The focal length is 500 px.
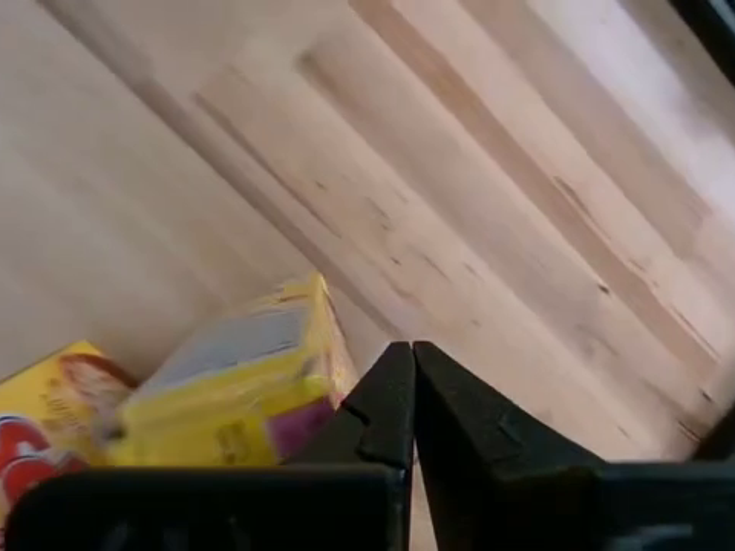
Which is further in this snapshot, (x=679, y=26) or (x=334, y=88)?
(x=679, y=26)

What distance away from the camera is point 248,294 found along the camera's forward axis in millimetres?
253

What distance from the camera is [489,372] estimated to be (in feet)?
0.934

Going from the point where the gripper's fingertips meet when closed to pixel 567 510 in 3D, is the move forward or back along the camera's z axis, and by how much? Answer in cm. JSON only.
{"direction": "back", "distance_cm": 6.9}

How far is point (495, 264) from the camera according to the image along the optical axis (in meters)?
0.280

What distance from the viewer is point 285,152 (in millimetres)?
251

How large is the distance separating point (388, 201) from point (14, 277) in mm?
171

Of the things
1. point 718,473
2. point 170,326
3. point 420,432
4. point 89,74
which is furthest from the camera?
point 170,326

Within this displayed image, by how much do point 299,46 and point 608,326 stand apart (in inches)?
9.33

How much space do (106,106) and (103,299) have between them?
84 mm

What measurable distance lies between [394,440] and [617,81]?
0.969ft

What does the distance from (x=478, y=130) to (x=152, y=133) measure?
16.7 centimetres

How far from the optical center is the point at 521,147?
277mm

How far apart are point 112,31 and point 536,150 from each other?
0.734 ft

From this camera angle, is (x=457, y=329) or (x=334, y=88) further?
(x=457, y=329)

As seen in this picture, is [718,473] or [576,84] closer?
[718,473]

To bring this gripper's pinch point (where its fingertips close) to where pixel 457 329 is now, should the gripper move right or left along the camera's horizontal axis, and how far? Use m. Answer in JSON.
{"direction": "right", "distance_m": 0.039}

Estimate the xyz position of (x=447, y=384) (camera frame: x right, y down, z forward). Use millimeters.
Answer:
(13, 18, 81)

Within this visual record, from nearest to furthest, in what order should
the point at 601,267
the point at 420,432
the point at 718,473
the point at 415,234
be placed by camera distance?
1. the point at 718,473
2. the point at 420,432
3. the point at 415,234
4. the point at 601,267

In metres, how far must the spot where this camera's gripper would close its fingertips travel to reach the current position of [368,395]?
0.034

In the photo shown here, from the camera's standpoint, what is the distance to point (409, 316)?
0.272 metres

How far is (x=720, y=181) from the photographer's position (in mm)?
306

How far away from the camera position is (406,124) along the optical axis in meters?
0.263

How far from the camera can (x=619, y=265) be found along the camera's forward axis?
0.972 feet

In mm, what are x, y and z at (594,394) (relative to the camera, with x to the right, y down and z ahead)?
(139, 72, 300)

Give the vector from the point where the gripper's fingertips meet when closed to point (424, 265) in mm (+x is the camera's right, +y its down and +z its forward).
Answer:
(21, -24, 162)

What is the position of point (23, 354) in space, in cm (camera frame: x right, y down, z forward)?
(-13.8, 3.2, 19.9)
